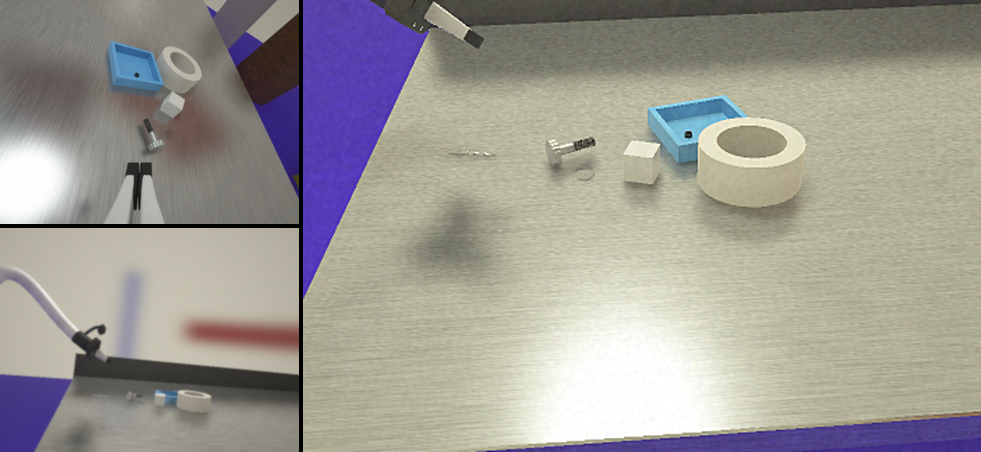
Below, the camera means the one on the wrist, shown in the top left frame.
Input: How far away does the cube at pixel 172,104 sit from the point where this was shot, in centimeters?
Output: 31.9
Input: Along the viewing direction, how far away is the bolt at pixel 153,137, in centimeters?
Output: 27.0
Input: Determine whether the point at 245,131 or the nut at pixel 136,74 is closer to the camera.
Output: nut at pixel 136,74
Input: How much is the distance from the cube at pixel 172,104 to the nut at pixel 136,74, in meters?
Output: 0.111
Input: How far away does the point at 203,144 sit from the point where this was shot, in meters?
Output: 0.345
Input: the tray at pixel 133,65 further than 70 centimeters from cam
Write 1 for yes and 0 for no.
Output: 0
